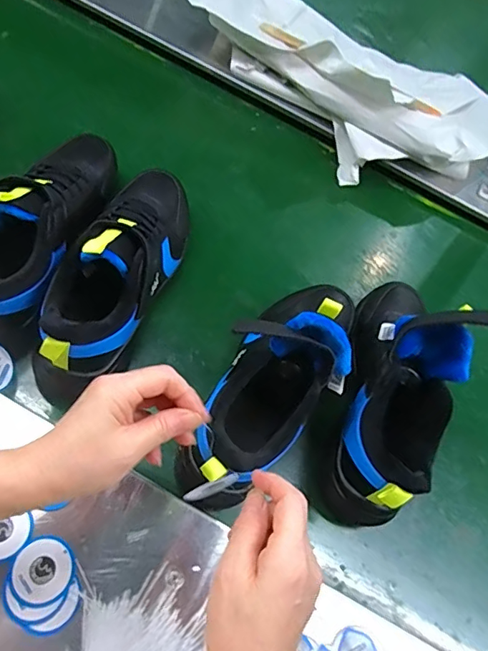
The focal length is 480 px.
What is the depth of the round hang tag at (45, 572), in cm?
38.6
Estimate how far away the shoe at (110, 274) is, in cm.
51.8
